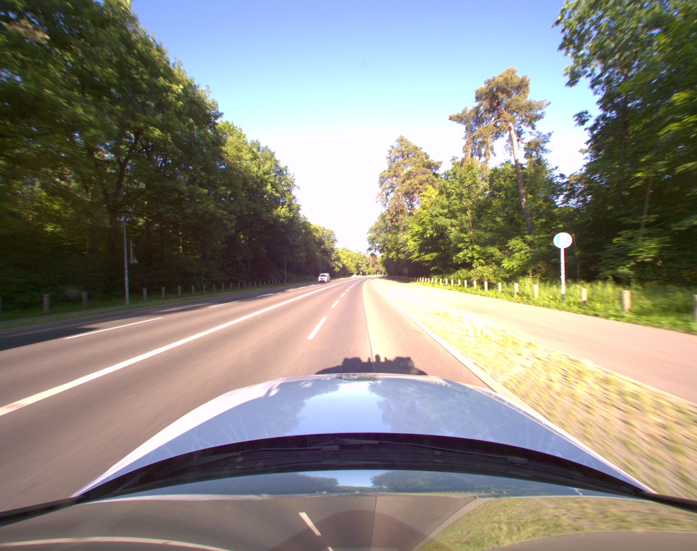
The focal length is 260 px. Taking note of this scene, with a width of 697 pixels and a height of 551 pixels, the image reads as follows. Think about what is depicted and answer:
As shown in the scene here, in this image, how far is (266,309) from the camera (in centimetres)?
1135

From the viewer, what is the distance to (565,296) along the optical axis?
10852mm

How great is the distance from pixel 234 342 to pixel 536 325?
786 centimetres

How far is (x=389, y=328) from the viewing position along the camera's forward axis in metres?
7.34

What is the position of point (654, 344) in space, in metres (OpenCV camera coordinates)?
(5.91, 1.37, 5.11)

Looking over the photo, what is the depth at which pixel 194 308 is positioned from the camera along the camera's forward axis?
11.9 metres

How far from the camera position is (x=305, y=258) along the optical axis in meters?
74.7

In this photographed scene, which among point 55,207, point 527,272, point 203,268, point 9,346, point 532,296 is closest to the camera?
point 9,346

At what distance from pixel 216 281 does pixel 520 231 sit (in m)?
34.0

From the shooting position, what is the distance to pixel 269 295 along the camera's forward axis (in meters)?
19.0

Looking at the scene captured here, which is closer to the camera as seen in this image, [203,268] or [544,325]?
[544,325]

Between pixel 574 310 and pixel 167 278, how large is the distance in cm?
2807

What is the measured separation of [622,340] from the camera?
5.50 meters

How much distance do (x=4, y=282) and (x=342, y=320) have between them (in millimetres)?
17484

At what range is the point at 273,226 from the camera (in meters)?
38.8

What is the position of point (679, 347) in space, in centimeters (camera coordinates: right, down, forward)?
(618, 137, 495)

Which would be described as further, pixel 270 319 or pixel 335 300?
pixel 335 300

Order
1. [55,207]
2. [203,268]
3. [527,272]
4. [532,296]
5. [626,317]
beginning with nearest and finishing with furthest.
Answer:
1. [626,317]
2. [532,296]
3. [527,272]
4. [203,268]
5. [55,207]

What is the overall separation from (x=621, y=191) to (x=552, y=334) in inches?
600

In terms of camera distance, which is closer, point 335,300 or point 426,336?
point 426,336

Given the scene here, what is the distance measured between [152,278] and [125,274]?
4787mm

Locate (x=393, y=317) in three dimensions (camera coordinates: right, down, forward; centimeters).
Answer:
(140, 151, 910)

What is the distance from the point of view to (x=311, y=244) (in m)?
68.9
